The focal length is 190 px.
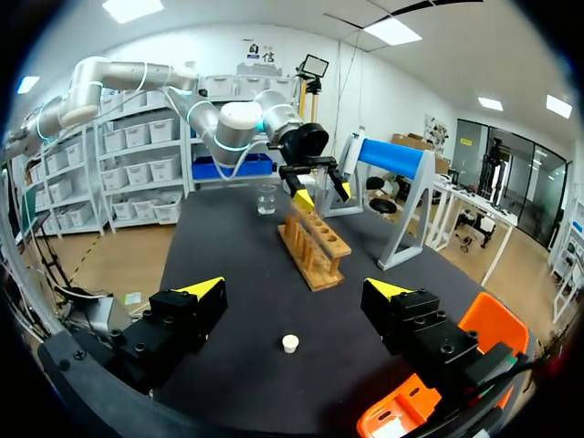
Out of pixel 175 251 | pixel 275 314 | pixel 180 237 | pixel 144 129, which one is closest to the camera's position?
pixel 275 314

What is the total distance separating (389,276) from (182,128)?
201.0 cm

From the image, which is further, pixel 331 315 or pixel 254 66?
pixel 254 66

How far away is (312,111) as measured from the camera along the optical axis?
205.0cm

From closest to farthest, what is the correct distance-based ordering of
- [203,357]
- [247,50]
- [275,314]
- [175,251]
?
[203,357], [275,314], [175,251], [247,50]

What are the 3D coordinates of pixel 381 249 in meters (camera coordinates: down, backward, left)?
(0.096, -0.469, -0.227)

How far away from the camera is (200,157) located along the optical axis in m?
2.14

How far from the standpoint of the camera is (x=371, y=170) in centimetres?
311.4

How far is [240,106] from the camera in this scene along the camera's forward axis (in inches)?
15.78

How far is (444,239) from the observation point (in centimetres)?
191.0

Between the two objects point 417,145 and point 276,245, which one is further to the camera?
point 417,145

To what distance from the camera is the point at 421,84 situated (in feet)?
9.32

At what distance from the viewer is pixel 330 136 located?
8.845 feet

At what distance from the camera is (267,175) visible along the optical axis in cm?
201.7

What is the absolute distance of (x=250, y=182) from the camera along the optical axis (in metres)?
2.45

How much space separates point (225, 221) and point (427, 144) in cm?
415.1

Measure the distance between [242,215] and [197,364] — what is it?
1.563 ft

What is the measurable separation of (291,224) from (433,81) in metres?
4.52

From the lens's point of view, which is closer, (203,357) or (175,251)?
(203,357)

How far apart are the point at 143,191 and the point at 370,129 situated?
11.623ft

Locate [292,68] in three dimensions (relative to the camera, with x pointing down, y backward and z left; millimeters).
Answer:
(-1956, -2081, 48)

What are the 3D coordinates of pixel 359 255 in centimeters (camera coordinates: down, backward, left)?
(10.3, -44.9, -15.5)

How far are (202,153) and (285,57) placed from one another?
1.72 meters
